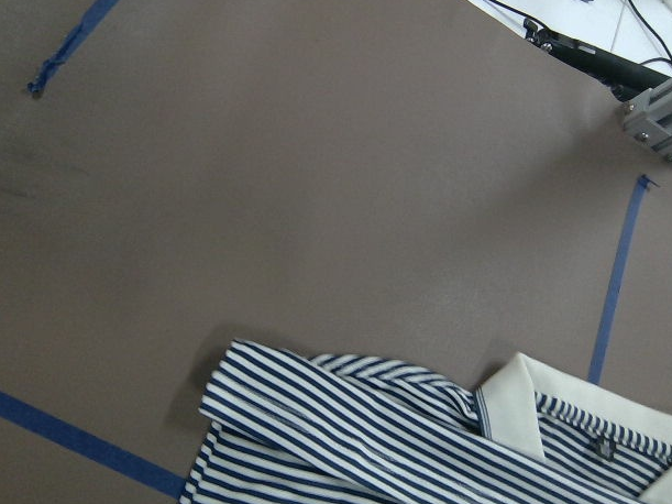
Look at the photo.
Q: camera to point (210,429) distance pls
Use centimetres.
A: Roughly 27.2 centimetres.
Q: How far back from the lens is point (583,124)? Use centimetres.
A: Looks like 43.4 centimetres.
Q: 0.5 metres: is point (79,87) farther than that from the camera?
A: no
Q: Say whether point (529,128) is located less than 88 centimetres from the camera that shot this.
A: yes
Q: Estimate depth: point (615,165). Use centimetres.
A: 43.4 centimetres or so.
